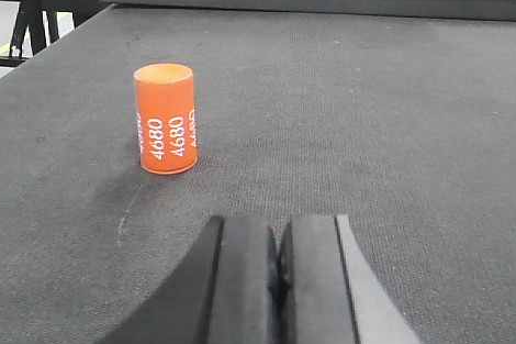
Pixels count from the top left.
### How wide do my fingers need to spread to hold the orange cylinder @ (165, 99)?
4.4 centimeters.

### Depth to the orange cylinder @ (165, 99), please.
41.1 centimeters.

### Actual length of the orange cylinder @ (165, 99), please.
8.9 centimeters.

